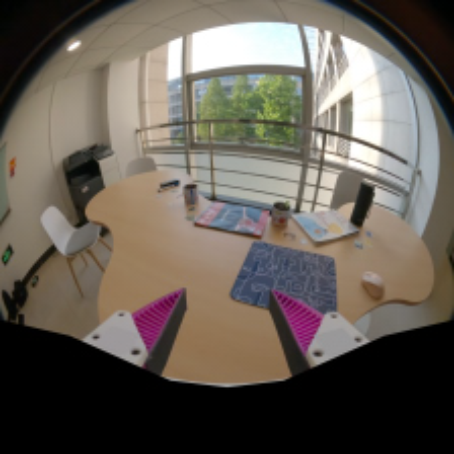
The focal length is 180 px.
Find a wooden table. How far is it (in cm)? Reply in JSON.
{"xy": [142, 254], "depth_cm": 57.8}
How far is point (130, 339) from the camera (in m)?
0.07
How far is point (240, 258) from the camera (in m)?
0.56
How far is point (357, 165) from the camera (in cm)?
147.1
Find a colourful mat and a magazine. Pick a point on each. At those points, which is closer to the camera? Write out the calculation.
Colourful mat: pixel (230, 217), depth ≈ 75.5 cm
Magazine: pixel (325, 225), depth ≈ 68.2 cm
Comparison: 68.2 < 75.5
Closer: magazine
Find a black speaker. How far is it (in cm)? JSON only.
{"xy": [361, 203], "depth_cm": 64.6}
